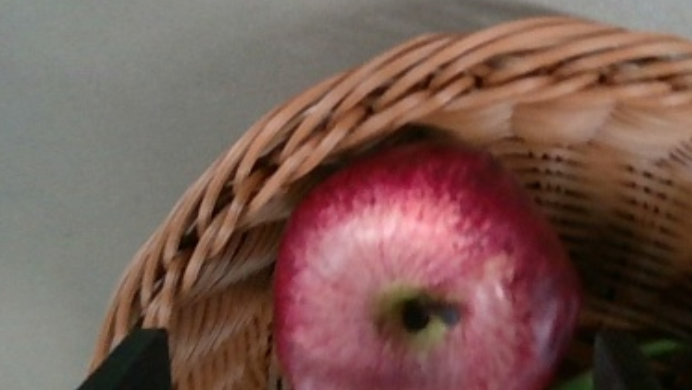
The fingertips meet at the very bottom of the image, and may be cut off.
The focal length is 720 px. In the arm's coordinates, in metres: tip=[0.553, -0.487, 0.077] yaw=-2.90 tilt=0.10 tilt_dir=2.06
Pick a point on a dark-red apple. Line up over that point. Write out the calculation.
Dark-red apple: at (422, 299)
Where the gripper would land: (381, 373)
Gap right in the image: about 0.009 m
Gap up in the image: about 0.021 m
Image right, in the arm's axes = (cos(yaw), sin(yaw)) = (cos(-2.90), sin(-2.90)) = (-0.971, -0.239)
Image up, in the arm's axes = (-sin(yaw), cos(yaw)) = (0.239, -0.971)
Move = gap right * image right + gap up * image up = 0.009 * (-0.971, -0.239) + 0.021 * (0.239, -0.971) = (-0.004, -0.023) m
New position = tip + move = (0.553, -0.487) + (-0.004, -0.023) = (0.549, -0.510) m
Length of the move = sqrt((-0.004)^2 + (-0.023)^2) = 0.023 m
Lined up to begin with (within 0.02 m)? 0.023 >= 0.02, so no
